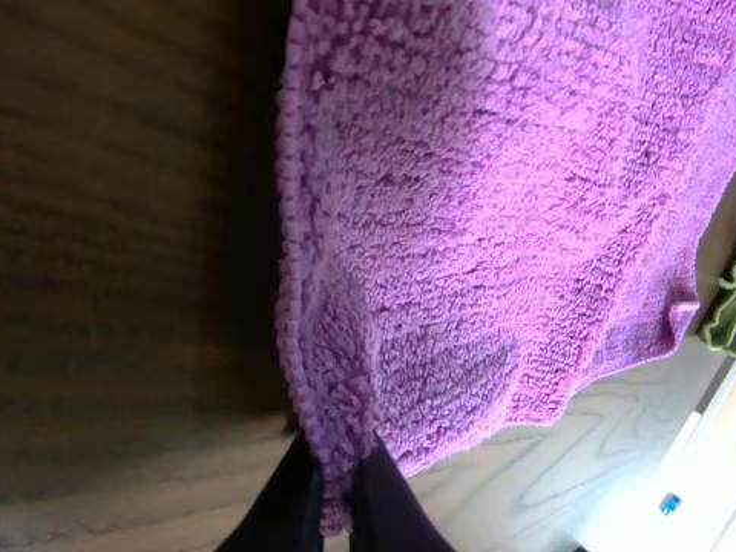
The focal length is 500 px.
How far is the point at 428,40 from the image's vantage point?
0.267ft

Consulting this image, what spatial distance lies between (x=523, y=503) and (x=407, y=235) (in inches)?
10.15

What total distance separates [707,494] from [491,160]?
3.27m

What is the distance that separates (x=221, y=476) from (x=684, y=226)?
0.814 ft

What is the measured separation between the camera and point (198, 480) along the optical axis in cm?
9.3

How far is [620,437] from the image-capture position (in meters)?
0.44

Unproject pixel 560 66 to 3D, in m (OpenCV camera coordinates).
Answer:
(0.040, -0.044, 0.108)

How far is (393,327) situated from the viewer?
10.9 centimetres

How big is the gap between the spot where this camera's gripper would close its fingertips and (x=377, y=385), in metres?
0.02

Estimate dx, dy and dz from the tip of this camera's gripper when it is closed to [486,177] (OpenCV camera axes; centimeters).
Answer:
(3.3, -5.5, 1.5)

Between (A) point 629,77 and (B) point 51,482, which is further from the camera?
(A) point 629,77

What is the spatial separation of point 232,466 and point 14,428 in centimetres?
4.5

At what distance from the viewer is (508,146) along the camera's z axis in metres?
0.11

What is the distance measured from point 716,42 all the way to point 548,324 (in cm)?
9.6

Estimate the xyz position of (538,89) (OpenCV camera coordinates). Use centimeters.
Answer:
(3.5, -3.9, 10.6)

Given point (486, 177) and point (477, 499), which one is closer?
point (486, 177)

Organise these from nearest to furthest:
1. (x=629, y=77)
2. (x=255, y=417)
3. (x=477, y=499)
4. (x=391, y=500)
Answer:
(x=391, y=500), (x=255, y=417), (x=629, y=77), (x=477, y=499)

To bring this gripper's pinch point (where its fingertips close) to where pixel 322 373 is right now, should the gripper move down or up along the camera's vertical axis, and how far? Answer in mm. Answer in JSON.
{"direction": "up", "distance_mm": 17}

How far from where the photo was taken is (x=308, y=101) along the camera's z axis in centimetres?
7.2

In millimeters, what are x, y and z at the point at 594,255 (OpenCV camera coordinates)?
(73, -7, 167)

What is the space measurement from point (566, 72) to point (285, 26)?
69mm

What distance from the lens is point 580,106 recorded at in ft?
0.39

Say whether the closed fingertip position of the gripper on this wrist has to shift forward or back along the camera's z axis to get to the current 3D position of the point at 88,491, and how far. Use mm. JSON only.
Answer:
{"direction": "back", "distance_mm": 19}

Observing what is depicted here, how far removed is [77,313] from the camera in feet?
0.21

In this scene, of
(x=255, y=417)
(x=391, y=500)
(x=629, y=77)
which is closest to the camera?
(x=391, y=500)

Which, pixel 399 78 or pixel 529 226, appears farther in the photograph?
pixel 529 226

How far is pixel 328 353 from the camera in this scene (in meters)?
0.09
